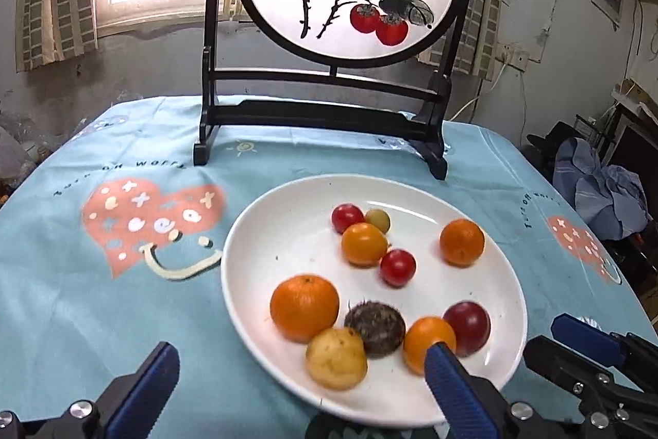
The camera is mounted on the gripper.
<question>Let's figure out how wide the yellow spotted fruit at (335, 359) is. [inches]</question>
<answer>1.4 in</answer>
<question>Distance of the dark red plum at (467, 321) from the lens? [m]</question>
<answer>0.197 m</answer>
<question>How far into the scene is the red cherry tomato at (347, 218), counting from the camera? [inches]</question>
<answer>11.3 in</answer>
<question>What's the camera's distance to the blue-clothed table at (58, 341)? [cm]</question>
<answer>18.3 cm</answer>
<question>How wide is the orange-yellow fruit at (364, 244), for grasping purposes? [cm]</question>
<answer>3.8 cm</answer>
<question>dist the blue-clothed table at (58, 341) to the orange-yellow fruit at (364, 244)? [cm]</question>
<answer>25.8 cm</answer>
